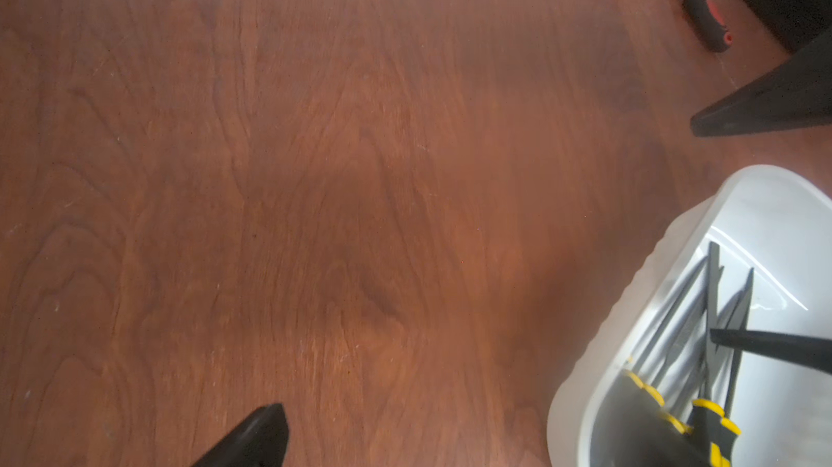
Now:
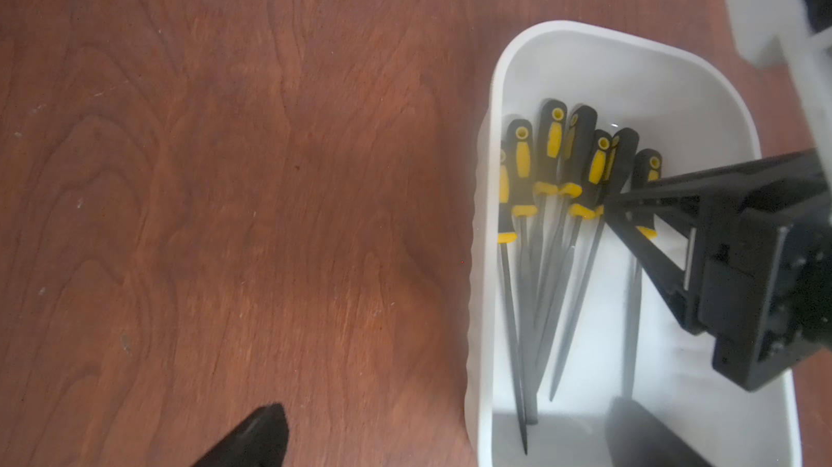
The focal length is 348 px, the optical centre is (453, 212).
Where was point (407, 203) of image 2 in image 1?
[360, 248]
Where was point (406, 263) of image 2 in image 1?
[366, 305]
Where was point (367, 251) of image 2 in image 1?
[327, 300]
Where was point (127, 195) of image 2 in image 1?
[100, 291]
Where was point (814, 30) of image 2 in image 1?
moved
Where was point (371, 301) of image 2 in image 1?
[336, 347]
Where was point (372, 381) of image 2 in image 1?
[346, 424]
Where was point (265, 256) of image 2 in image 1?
[231, 323]
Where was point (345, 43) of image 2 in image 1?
[287, 115]
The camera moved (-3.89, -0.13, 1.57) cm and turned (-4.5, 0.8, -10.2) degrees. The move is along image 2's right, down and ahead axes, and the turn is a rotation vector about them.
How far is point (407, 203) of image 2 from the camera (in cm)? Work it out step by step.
Match in image 1: (360, 248)
Lens distortion: small
With the camera's turn undone = (360, 248) rotated by (4.5, -0.8, 10.2) degrees = (353, 203)
Shift in x = 353 − 407 = -54 px
Pixels from centre = 353 − 453 = -100 px
Depth = (focal length × move right − pixels from centre × move ahead) / shift = (348 × (-3.89) − (-100) × 1.57) / (-54) = (-1353.72 − (-157)) / (-54) = -1196.72 / (-54) = 22.2 cm
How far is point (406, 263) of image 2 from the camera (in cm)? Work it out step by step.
Match in image 1: (366, 305)
Lens distortion: small
With the camera's turn undone = (366, 305) rotated by (4.5, -0.8, 10.2) degrees = (350, 260)
Shift in x = 350 − 406 = -56 px
Pixels from centre = 350 − 453 = -103 px
Depth = (focal length × move right − pixels from centre × move ahead) / shift = (348 × (-3.89) − (-103) × 1.57) / (-56) = (-1353.72 − (-161.71)) / (-56) = -1192.01 / (-56) = 21.3 cm
